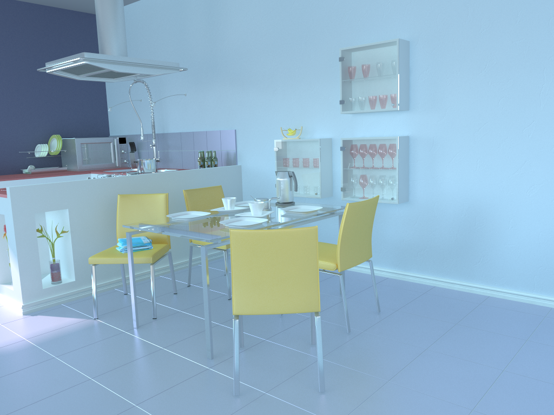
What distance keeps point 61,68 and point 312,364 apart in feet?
8.86

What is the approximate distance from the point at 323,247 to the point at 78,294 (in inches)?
67.1

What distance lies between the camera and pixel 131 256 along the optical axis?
104 inches

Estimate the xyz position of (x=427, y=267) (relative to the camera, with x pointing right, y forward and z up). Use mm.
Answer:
(1038, 3304, -415)

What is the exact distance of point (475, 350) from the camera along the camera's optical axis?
7.54 ft

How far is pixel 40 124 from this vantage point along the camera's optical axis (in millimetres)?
5120

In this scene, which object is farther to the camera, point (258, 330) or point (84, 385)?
point (258, 330)

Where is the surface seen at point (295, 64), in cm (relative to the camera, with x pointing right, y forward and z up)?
(14, 381, 114)

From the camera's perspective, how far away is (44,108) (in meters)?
5.14

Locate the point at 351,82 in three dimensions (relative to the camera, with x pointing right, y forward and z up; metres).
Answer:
(0.51, 3.32, 0.86)

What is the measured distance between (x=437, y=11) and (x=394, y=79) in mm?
488

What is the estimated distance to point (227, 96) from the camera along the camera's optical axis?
435cm

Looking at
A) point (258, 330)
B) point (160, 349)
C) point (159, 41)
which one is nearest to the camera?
point (160, 349)

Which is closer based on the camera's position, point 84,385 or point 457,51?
point 84,385

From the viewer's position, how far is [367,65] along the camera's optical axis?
10.6ft

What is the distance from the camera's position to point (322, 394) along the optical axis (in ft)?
6.43

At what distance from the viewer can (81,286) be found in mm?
3280

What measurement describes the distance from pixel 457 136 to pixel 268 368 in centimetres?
189

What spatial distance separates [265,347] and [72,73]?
8.62 ft

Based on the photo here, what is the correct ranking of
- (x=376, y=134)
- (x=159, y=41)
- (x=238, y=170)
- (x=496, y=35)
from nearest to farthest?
(x=496, y=35), (x=376, y=134), (x=238, y=170), (x=159, y=41)

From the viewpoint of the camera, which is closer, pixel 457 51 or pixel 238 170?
pixel 457 51

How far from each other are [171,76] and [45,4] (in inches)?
63.2

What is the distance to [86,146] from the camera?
16.9 feet
